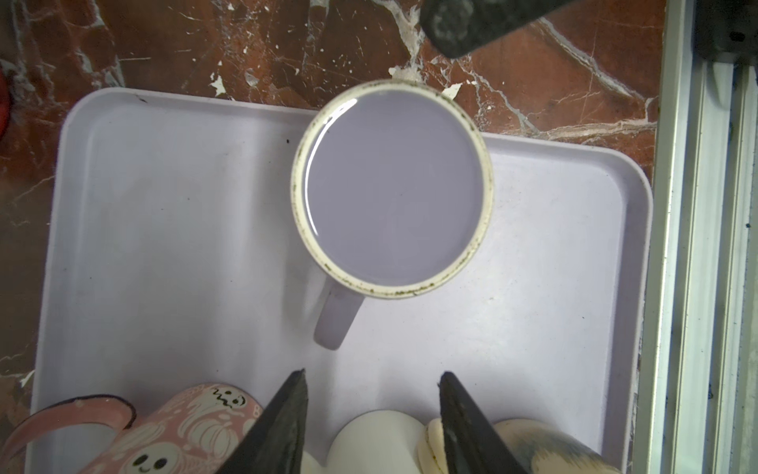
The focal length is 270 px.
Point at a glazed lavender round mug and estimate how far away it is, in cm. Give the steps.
Pixel: (391, 190)
Endpoints: (296, 225), (493, 191)
Apparent size = sqrt((493 - 296)^2 + (225 - 191)^2) = 200 px
Actual size: about 7.2 cm
Distance from the camera = focal length * actual size / apparent size = 270 * 7.2 / 200 = 9.7 cm
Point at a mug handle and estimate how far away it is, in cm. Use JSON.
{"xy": [109, 410], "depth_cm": 16.6}
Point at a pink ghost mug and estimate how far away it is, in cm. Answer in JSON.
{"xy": [185, 440], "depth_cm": 13.3}
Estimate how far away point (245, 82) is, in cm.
18.4
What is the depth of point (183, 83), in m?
0.183
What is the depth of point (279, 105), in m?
0.184
